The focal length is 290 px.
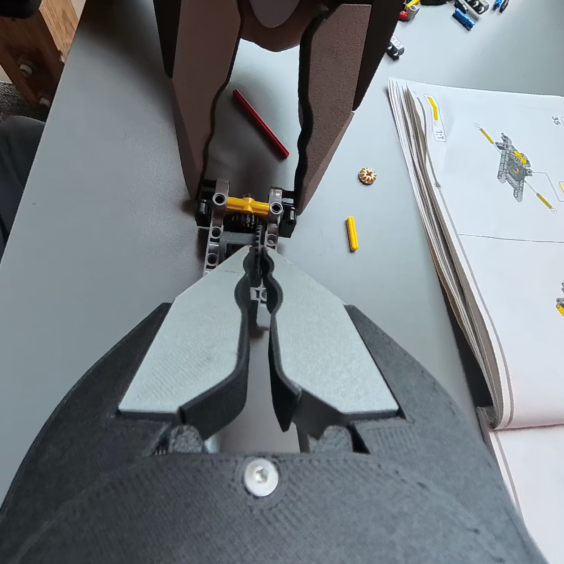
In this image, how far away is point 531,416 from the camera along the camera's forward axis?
179mm

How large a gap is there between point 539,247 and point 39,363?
33.0 cm

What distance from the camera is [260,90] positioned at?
0.218 m

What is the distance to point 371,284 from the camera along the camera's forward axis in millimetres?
194

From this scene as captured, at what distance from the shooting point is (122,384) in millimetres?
67

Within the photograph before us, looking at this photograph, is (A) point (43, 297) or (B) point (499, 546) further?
(A) point (43, 297)

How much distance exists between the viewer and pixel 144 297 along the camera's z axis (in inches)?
6.17

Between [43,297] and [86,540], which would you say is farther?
[43,297]

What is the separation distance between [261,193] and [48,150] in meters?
0.134

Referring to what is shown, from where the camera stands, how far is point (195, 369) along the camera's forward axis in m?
0.072

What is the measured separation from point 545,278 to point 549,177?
10.1cm

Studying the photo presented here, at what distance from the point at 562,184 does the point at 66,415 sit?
0.359 metres

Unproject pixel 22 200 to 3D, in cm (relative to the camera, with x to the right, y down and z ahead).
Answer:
(-15.0, -4.7, 15.3)

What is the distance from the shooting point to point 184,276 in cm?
16.5

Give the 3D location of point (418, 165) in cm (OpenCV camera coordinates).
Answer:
(10.2, -8.9, 23.0)

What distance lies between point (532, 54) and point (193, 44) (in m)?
0.366

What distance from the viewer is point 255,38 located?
153 millimetres

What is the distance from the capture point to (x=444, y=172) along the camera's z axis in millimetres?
228

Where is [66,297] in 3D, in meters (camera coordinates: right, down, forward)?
(-0.117, 0.008, 0.146)

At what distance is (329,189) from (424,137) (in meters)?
0.089
